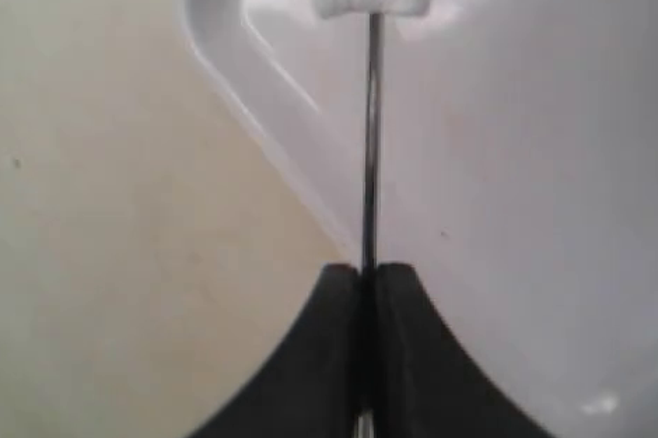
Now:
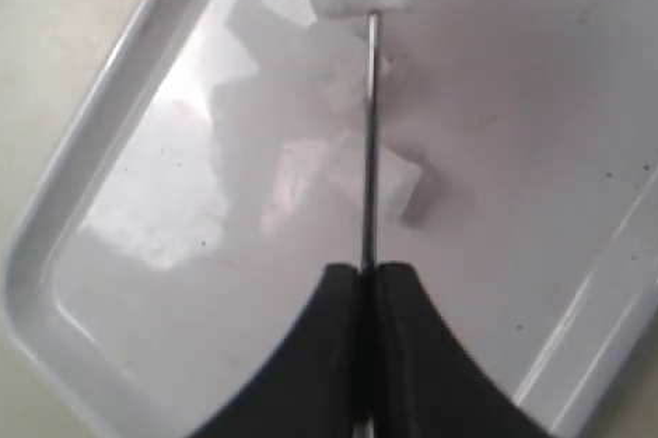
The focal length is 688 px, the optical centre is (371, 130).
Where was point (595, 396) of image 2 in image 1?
out of view
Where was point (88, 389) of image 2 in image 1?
[273, 116]
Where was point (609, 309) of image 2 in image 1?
out of view
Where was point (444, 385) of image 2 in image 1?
on the gripper
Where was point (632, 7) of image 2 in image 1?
out of view
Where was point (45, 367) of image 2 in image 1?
[227, 83]
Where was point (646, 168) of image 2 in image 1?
out of view
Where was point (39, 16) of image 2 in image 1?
out of view
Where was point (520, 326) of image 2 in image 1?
out of view
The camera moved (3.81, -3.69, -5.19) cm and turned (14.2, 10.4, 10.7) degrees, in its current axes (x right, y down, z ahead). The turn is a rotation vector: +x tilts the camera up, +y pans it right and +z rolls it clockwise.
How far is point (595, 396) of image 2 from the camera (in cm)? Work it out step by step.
Same point in image 1: out of view, so can't triangulate
Depth ≈ 18.9 cm
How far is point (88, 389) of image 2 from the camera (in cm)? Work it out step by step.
Same point in image 1: (273, 116)
Lens distortion: small
Corrected for the turn = (273, 116) rotated by (-14.2, -10.4, -10.7) degrees = (151, 325)
Shift in y = 325 - 389 = -64 px
Pixels from centre = 325 - 130 = 195 px
Depth = (focal length * move down - pixels from centre * move ahead) / shift = (688 * (-3.69) - 195 * (-5.19)) / (-64) = (-2538.72 - (-1012.05)) / (-64) = -1526.67 / (-64) = 23.9 cm
